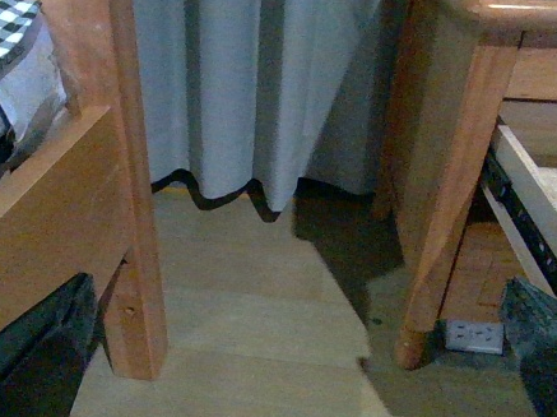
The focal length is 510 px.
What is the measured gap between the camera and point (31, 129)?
0.372 metres

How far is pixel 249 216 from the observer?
3.244 ft

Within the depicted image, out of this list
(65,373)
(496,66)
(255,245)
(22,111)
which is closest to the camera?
(65,373)

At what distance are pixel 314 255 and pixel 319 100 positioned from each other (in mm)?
276

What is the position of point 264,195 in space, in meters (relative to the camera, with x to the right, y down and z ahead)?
(-0.030, -0.027, 1.052)

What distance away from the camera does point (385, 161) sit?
2.809 feet

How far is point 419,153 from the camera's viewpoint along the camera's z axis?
0.620 metres

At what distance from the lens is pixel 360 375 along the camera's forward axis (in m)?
0.699

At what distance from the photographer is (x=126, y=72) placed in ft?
1.476

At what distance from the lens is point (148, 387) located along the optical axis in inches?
26.51

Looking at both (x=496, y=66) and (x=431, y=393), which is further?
(x=431, y=393)

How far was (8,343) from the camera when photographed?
76 millimetres

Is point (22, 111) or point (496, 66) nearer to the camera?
point (22, 111)

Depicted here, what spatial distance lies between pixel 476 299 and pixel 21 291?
49.8cm

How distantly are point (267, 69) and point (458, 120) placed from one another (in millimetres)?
450

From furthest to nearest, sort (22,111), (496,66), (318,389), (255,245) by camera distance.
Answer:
1. (255,245)
2. (318,389)
3. (496,66)
4. (22,111)

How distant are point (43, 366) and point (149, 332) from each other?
0.572 meters

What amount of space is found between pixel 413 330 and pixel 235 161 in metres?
0.458

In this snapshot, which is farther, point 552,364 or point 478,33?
point 478,33

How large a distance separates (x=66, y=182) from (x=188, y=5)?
52.1 cm

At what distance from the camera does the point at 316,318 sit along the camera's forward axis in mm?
778

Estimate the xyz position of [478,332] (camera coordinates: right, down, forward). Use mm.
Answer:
(274, 169, 720)

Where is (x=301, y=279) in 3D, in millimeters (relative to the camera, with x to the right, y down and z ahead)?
(37, 116, 844)
